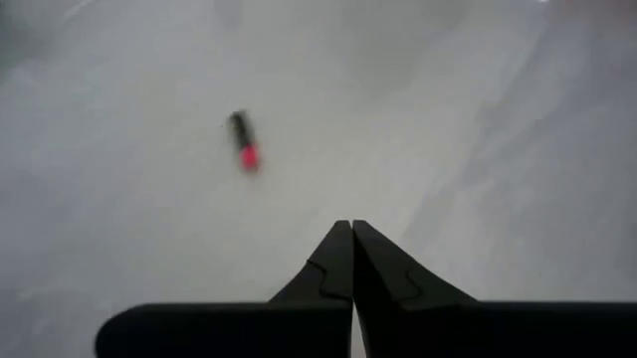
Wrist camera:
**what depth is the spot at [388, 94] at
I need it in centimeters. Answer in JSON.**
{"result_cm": 31.6}

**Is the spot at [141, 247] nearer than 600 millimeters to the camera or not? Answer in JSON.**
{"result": true}

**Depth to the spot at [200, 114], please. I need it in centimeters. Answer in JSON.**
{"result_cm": 28.0}

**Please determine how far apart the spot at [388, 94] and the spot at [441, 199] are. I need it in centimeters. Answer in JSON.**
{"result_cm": 11.3}

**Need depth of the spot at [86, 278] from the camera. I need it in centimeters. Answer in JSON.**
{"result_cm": 22.5}

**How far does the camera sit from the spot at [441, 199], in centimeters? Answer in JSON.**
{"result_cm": 28.7}

